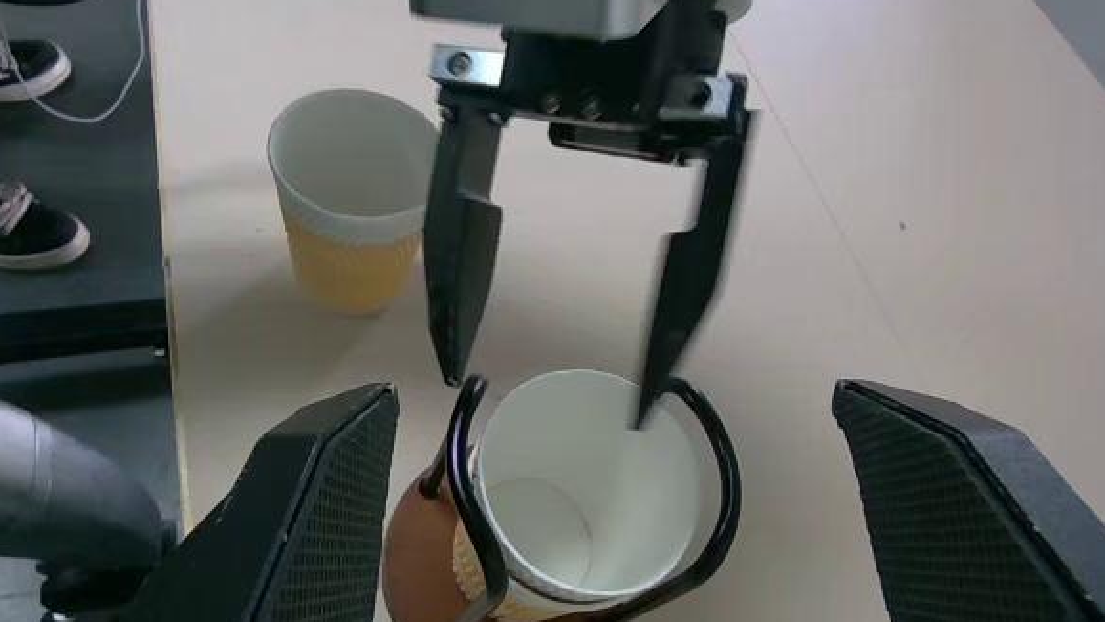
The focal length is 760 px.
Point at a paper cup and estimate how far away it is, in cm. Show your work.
Pixel: (348, 154)
Endpoints: (325, 302), (361, 90)
Size in pixels = sqrt((361 - 325)^2 + (302 - 90)^2) = 215 px
Real size ≈ 9.5 cm
Depth = focal length * real size / size in pixels = 760 * 9.5 / 215 = 33.6 cm
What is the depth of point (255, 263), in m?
0.362
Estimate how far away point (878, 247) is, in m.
0.491
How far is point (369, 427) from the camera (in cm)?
9.2
